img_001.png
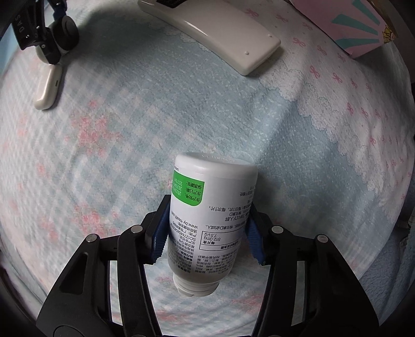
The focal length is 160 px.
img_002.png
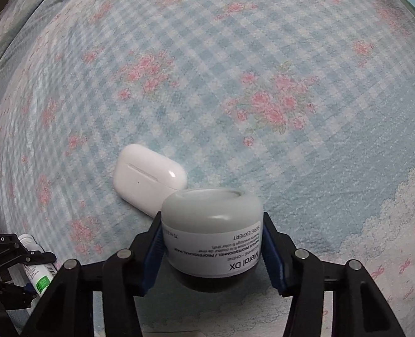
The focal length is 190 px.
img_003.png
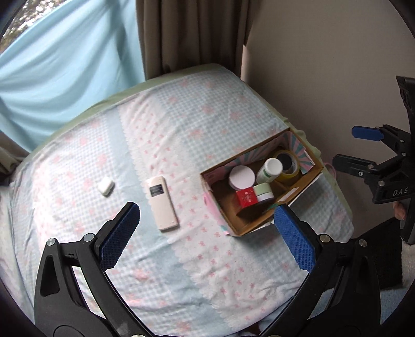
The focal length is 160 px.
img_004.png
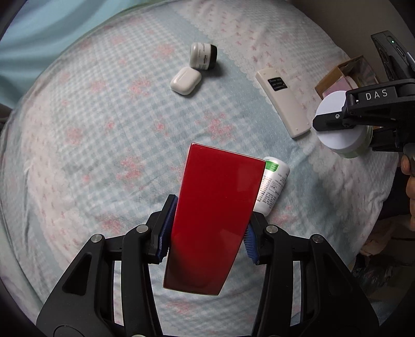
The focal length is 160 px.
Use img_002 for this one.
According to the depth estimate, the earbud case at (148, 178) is 12.2 centimetres from the camera.
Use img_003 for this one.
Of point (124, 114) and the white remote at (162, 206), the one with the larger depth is point (124, 114).
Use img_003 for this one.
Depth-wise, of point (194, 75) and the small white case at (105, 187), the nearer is the small white case at (105, 187).
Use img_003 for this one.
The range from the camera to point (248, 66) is 83.8 centimetres.
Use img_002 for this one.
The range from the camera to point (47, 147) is 17.5 centimetres.
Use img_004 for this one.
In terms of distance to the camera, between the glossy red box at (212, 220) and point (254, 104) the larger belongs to point (254, 104).
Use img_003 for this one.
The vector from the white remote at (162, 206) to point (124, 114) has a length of 41.8 centimetres.
